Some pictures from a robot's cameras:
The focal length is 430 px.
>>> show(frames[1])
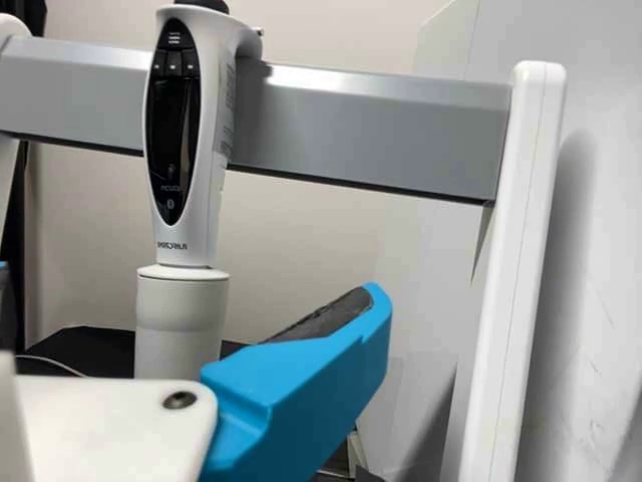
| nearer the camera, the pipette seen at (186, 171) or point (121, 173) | the pipette seen at (186, 171) |
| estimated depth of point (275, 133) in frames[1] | 19.3 centimeters |
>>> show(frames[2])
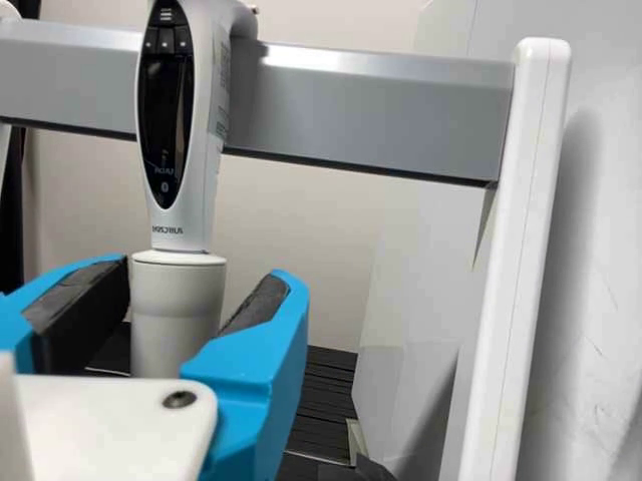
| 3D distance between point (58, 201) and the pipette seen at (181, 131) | 90.1 centimeters |
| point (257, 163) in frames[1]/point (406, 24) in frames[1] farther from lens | point (406, 24) in frames[1] |
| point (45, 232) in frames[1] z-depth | 93.9 centimeters |
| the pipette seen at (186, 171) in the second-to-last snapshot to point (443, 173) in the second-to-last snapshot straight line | 10.5 centimeters |
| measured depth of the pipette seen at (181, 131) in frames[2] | 16.4 centimeters |
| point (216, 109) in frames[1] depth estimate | 17.8 centimeters |
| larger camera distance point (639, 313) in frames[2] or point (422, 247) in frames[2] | point (422, 247) in frames[2] |
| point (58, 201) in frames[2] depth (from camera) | 91.8 centimeters |
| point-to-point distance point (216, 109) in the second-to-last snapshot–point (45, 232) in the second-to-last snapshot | 93.4 centimeters |
